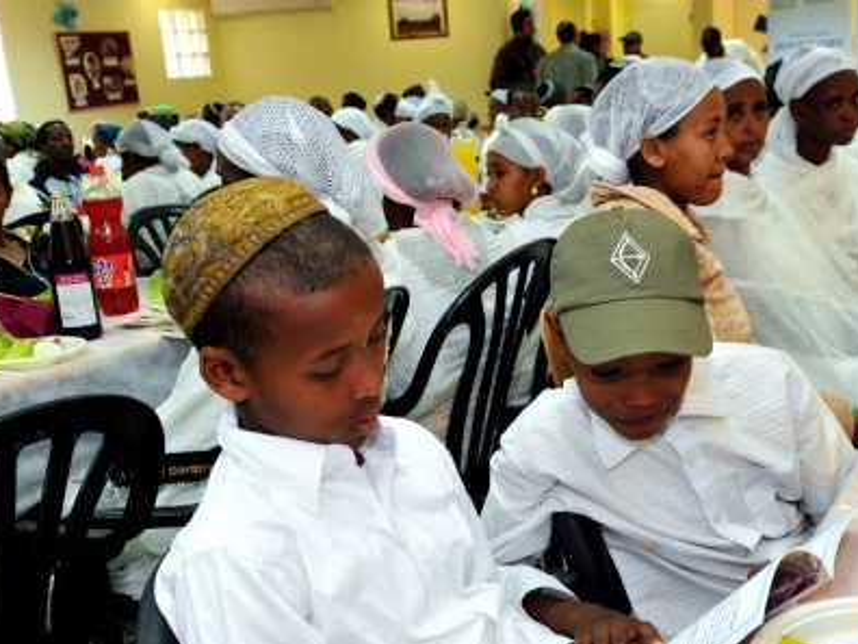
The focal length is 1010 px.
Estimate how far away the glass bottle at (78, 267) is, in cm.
263.5
